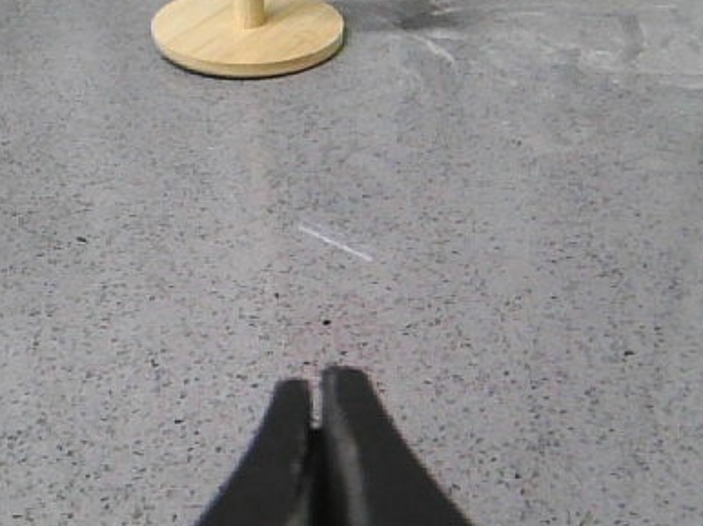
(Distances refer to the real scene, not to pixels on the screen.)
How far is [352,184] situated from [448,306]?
0.335 feet

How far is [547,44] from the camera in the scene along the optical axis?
0.58m

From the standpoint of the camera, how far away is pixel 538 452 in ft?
1.00

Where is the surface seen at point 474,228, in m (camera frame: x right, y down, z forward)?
(0.056, -0.016, 0.413)

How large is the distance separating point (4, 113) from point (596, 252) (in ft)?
1.09

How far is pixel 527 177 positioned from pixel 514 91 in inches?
3.85

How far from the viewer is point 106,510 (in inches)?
11.22

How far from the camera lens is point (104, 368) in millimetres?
335

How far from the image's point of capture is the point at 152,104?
20.14 inches

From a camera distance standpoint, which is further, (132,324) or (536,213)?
(536,213)

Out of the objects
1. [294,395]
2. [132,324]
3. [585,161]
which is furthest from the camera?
[585,161]

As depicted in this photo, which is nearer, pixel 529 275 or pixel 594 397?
pixel 594 397

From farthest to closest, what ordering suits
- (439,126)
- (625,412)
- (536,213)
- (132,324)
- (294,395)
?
(439,126) > (536,213) > (132,324) > (625,412) > (294,395)

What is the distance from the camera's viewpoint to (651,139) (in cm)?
48.0

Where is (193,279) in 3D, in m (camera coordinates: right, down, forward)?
(-0.067, 0.007, 0.379)

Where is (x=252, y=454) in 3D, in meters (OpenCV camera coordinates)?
(-0.010, 0.019, 0.093)

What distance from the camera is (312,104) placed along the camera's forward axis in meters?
0.51

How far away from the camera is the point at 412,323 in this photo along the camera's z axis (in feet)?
1.18

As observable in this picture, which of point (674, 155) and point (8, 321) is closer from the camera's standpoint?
point (8, 321)

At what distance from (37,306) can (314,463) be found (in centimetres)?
29.9

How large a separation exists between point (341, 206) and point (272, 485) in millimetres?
342

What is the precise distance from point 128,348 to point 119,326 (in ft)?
0.04

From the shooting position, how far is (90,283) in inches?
14.81
